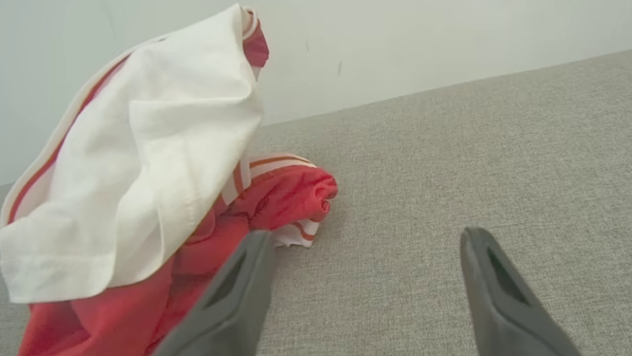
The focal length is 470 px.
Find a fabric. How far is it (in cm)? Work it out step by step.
Position in the image: (106, 203)
Opposite edges: (39, 301), (242, 8)
Size in the image = √((242 - 39)² + (301 - 8)²) = 356 px
Physical size ≈ 14.3 cm
Depth = focal length × physical size / size in the image = 470 × 14.3 / 356 = 18.9 cm
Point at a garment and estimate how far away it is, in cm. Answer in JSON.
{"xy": [94, 336], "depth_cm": 18.0}
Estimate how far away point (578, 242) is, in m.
0.221
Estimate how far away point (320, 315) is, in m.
0.221
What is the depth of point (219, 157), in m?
0.192
